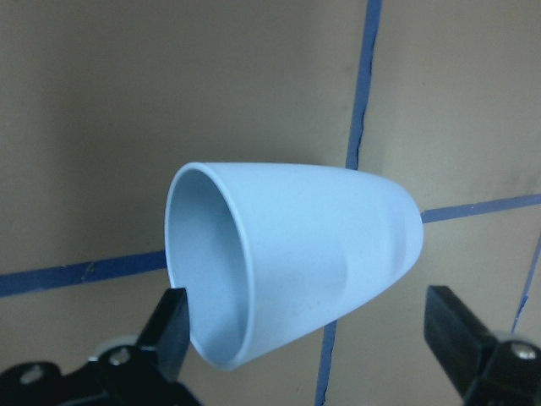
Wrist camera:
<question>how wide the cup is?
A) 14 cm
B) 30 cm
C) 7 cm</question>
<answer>C) 7 cm</answer>
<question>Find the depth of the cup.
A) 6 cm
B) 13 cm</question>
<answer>B) 13 cm</answer>
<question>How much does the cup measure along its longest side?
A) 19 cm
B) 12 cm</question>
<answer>B) 12 cm</answer>
